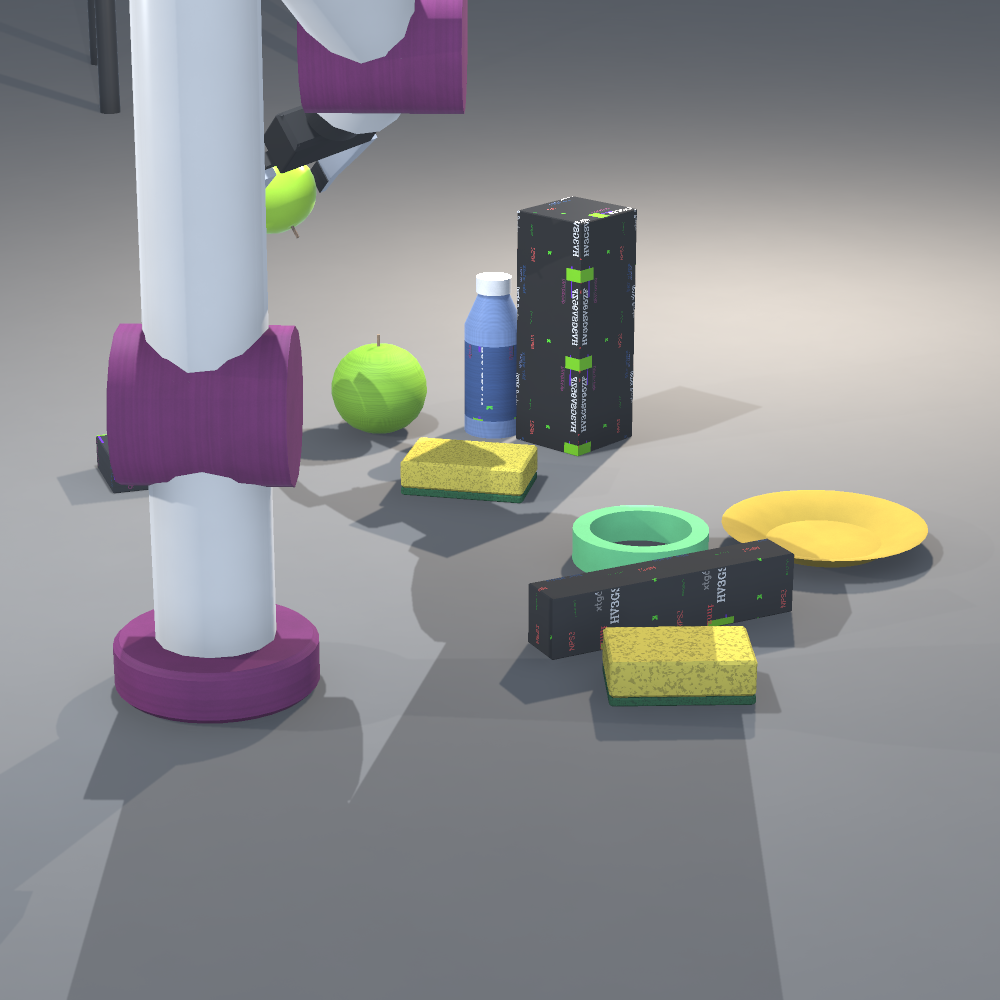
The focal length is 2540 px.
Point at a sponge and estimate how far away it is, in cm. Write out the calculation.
Location: (679, 666)
Edges: (602, 667), (756, 665)
Apparent size = √((756 - 602)² + (667 - 665)²) = 154 px
Actual size ≈ 9.9 cm
Depth = focal length · actual size / apparent size = 2540 · 9.9 / 154 = 163.3 cm
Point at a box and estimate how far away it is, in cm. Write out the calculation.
Location: (575, 324)
Edges: (575, 455), (577, 197)
Apparent size = √((577 - 575)² + (455 - 197)²) = 258 px
Actual size ≈ 21.4 cm
Depth = focal length · actual size / apparent size = 2540 · 21.4 / 258 = 210.7 cm
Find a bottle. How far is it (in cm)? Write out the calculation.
Location: (491, 359)
Edges: (464, 355), (516, 355)
Apparent size = 516 - 464 = 52 px
Actual size ≈ 4.4 cm
Depth = focal length · actual size / apparent size = 2540 · 4.4 / 52 = 214.9 cm
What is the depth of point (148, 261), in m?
1.55
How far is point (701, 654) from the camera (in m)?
1.64
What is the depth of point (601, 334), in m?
2.09
